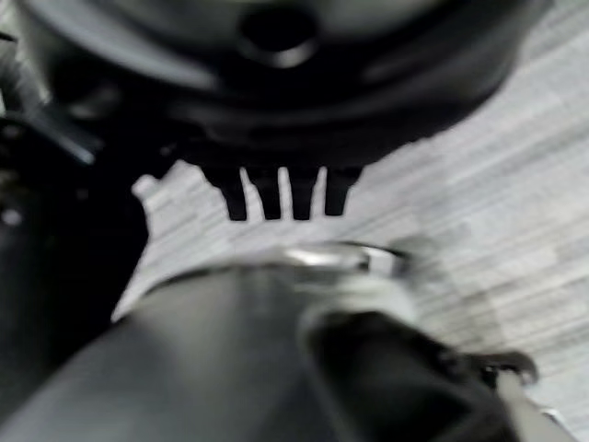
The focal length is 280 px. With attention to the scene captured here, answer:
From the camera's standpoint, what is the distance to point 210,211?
2.484ft

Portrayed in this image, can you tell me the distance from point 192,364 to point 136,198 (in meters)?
0.06

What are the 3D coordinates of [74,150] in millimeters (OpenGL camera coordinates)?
(-46, 17, -58)

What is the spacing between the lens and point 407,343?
0.18 metres

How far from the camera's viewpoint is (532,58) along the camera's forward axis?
503mm

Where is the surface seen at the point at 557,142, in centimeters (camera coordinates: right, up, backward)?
(47.5, 15.9, -49.6)

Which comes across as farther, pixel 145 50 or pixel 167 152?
pixel 167 152

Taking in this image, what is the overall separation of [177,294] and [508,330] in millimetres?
625

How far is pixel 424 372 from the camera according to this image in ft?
0.49

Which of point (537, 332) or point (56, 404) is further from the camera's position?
point (537, 332)

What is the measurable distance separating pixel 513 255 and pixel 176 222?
0.81 m

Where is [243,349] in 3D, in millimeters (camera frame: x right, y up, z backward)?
(-20, -48, -113)

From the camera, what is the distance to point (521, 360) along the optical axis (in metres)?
0.52

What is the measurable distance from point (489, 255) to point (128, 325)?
61.7cm

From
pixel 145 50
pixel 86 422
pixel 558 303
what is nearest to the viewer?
pixel 145 50

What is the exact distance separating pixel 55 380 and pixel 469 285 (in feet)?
2.07

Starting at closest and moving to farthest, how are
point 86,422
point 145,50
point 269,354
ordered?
1. point 145,50
2. point 86,422
3. point 269,354

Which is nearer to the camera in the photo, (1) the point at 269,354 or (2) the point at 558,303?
(1) the point at 269,354

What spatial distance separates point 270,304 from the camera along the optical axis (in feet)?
0.51

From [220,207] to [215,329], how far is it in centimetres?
65.4

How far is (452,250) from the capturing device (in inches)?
21.89

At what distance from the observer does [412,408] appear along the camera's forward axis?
11.7 centimetres

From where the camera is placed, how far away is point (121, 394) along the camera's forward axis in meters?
0.08
